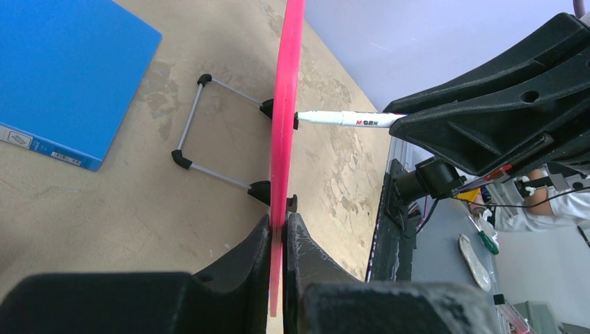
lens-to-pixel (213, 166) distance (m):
0.37
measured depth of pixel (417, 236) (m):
0.68
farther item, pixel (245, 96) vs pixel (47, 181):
pixel (245, 96)
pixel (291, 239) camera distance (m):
0.11
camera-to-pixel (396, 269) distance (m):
0.55
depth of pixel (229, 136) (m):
0.41
